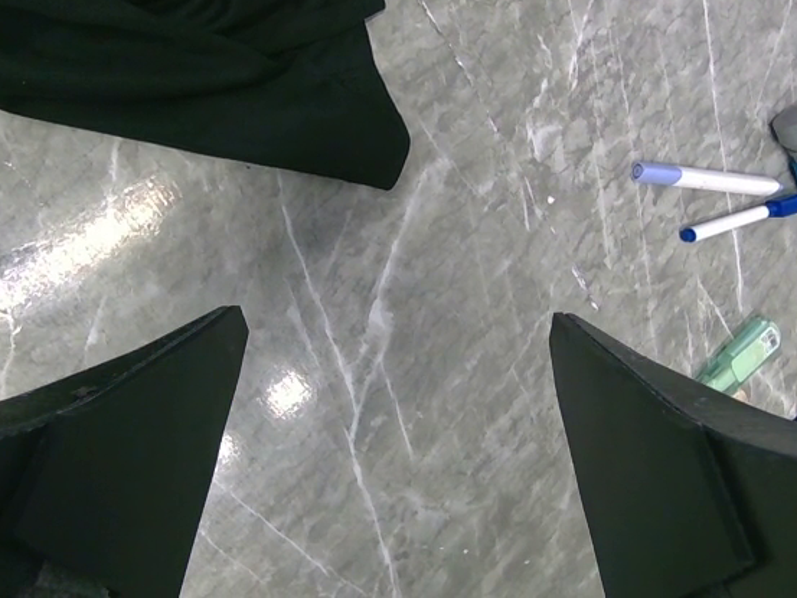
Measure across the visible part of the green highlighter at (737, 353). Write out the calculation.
True span ≈ 2.6 cm
Endpoints: (728, 344), (755, 371)
Apparent span = √((755 − 728)² + (371 − 344)²) = 38 px
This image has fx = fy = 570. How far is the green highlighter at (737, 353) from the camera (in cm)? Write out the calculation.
Distance from the camera = focal length × true span ÷ apparent span = 570 × 2.6 ÷ 38 = 39.0 cm
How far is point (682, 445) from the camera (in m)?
0.08
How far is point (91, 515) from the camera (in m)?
0.08
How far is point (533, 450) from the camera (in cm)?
33.6
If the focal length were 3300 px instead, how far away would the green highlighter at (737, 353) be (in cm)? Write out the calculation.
Distance from the camera = focal length × true span ÷ apparent span = 3300 × 2.6 ÷ 38 = 225.8 cm
